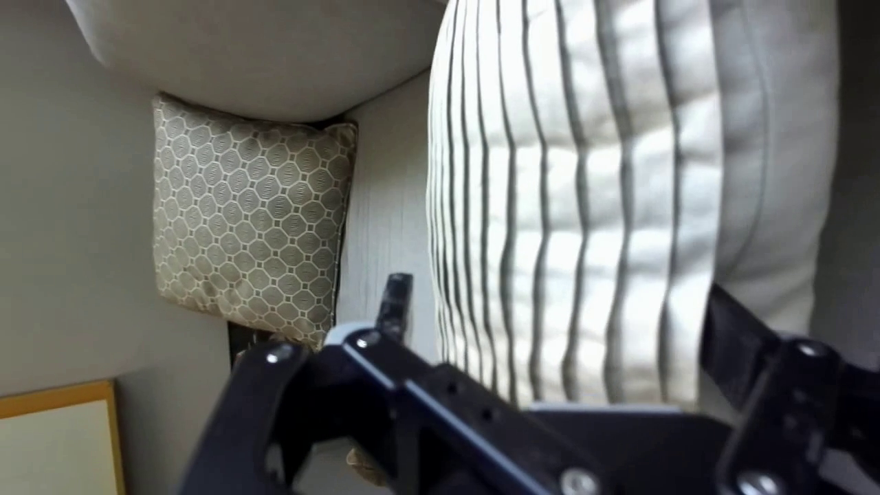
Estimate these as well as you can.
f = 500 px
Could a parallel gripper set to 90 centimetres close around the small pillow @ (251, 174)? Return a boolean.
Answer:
True
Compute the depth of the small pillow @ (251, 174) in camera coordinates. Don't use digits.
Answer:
Eighty-eight centimetres.
